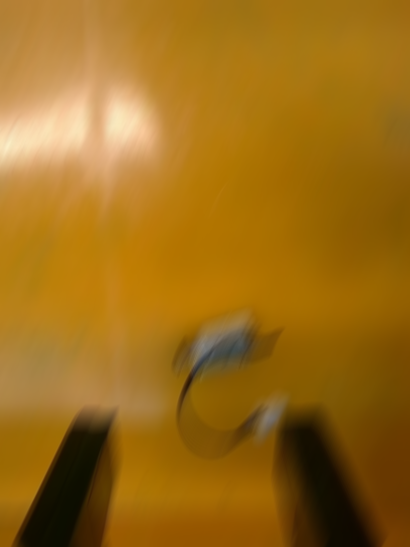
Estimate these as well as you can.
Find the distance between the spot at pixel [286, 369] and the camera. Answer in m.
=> around 0.147 m
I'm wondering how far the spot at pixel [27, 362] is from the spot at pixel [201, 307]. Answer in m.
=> around 0.073 m
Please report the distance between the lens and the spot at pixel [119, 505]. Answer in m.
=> around 0.171 m
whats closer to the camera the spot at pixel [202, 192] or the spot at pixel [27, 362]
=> the spot at pixel [202, 192]
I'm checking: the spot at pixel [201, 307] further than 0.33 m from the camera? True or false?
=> false
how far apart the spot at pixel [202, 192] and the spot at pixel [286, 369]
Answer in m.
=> around 0.076 m
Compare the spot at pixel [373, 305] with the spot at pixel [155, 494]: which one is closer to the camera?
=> the spot at pixel [373, 305]
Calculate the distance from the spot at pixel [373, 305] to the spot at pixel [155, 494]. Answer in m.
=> around 0.126 m
